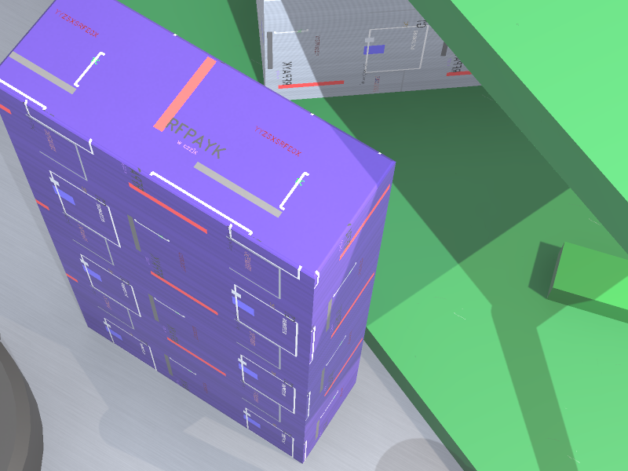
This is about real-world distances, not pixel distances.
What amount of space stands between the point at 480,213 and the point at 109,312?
146mm

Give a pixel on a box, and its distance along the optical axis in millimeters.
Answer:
[199, 214], 319 millimeters

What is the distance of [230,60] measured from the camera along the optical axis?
20.88 inches

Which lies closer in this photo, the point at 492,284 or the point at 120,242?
the point at 120,242

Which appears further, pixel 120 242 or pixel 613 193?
pixel 120 242

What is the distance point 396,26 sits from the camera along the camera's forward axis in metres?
0.480

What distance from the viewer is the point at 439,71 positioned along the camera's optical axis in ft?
1.686

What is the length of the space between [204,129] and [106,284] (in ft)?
0.398

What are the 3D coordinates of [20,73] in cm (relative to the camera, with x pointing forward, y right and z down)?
(32.8, -7.3, -4.0)

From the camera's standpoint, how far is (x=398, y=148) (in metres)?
0.517

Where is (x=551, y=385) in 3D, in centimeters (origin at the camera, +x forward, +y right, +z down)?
(48.1, 8.6, 5.4)

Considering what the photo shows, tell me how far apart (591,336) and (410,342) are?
0.067m

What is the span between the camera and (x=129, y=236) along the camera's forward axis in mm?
369

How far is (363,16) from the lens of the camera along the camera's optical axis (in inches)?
18.58

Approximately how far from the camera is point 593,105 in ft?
0.880

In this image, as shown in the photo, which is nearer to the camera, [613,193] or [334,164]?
[613,193]

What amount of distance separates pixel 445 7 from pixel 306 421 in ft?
0.611

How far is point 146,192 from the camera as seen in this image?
32.9 cm
